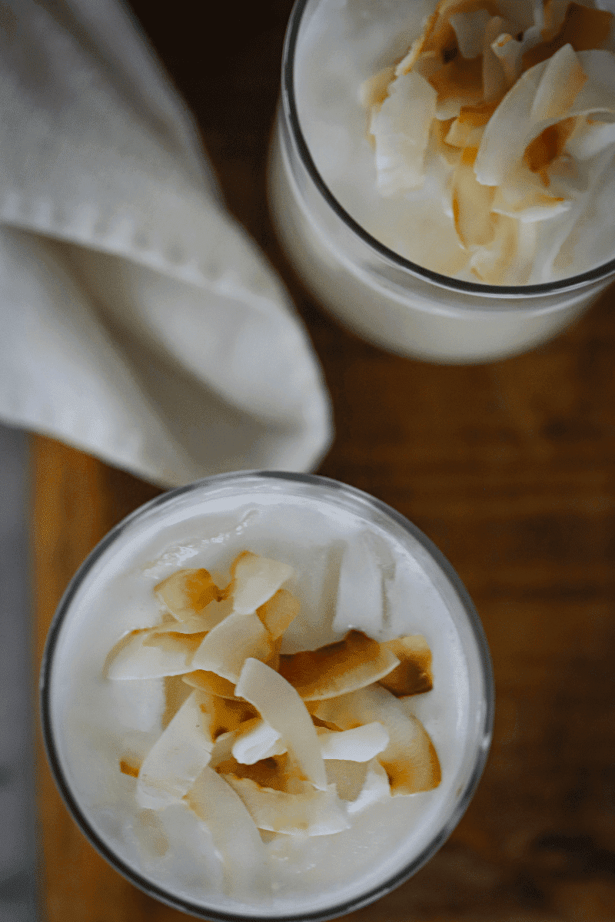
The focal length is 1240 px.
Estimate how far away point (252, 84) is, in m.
0.274
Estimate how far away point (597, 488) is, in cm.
27.6
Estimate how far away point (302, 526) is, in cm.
22.4
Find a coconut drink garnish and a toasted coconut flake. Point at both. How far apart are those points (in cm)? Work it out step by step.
Coconut drink garnish: pixel (271, 711), depth ≈ 20.3 cm
Toasted coconut flake: pixel (284, 715), depth ≈ 20.3 cm
Offset across the image ≈ 0.2 cm
Depth offset = 20.3 − 20.3 = 0.0 cm
Total distance = √(offset across the image² + depth offset²) = √(0.2² + 0.0²) = 0.2 cm
